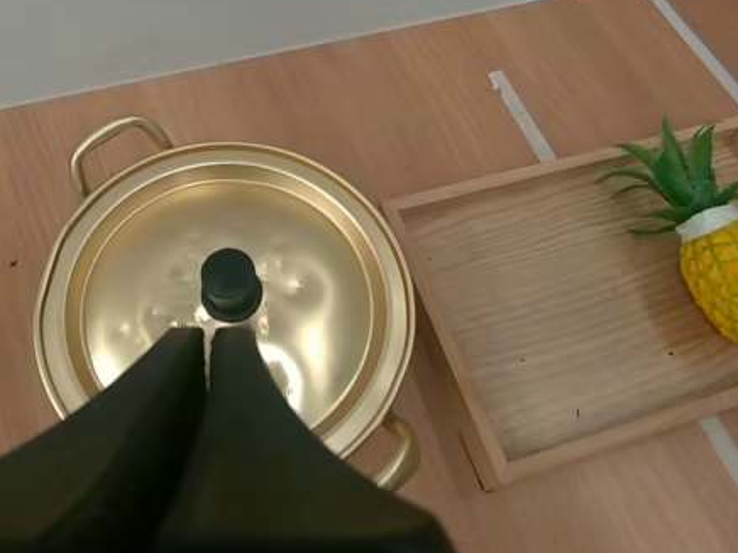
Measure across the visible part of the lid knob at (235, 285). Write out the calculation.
True size ≈ 2.7 cm
Edges: (200, 285), (261, 285)
Size in pixels = 261 − 200 = 61 px
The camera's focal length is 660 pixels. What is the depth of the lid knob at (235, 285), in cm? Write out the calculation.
Depth = focal length × true size / size in pixels = 660 × 2.7 / 61 = 29.2 cm
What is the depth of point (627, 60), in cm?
48.3
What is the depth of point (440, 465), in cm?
33.2
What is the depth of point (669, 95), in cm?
46.6
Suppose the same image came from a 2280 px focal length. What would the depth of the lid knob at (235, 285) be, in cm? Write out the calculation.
Depth = focal length × true size / size in pixels = 2280 × 2.7 / 61 = 100.9 cm
